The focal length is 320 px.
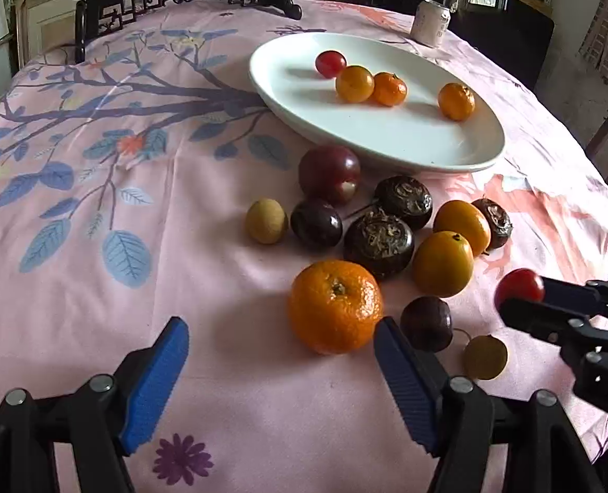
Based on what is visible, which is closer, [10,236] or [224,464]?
[224,464]

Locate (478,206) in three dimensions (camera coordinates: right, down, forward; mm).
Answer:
(128, -28, 206)

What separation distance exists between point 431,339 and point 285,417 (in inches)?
3.08

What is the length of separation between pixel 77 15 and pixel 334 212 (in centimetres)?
48.2

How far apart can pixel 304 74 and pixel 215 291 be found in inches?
9.68

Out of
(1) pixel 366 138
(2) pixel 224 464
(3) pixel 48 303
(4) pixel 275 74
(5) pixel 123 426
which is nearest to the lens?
(5) pixel 123 426

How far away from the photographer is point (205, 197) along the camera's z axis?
7.62 inches

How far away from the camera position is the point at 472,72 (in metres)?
0.41

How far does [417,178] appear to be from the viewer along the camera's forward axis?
21.5 cm

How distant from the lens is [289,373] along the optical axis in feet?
0.46

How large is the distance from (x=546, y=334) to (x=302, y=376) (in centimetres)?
12.3

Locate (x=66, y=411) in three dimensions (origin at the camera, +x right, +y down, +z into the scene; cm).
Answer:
(-6.4, 4.7, 6.1)

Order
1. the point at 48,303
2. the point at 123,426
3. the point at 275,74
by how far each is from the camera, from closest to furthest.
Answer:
the point at 123,426 → the point at 48,303 → the point at 275,74

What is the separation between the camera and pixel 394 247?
167 millimetres

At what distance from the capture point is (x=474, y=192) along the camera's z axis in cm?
24.1

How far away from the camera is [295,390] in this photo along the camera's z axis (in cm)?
13.7

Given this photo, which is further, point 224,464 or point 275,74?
point 275,74

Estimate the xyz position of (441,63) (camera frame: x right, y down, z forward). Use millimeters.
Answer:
(215, -275, 397)

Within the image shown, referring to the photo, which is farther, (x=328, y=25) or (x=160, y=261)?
(x=328, y=25)

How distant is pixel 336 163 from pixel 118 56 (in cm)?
36.2

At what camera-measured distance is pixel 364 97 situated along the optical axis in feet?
0.87

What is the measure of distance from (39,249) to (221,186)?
131mm

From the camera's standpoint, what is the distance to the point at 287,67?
0.954ft
